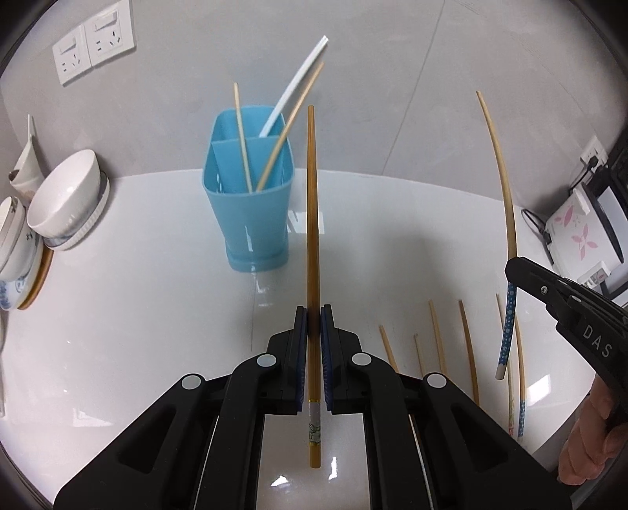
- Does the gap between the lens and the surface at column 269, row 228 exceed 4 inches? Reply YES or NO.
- YES
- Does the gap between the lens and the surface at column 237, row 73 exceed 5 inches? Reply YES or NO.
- YES
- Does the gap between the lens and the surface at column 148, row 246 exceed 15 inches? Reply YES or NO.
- NO
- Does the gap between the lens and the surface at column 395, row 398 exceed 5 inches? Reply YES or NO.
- NO
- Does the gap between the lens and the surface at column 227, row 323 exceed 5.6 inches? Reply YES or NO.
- YES
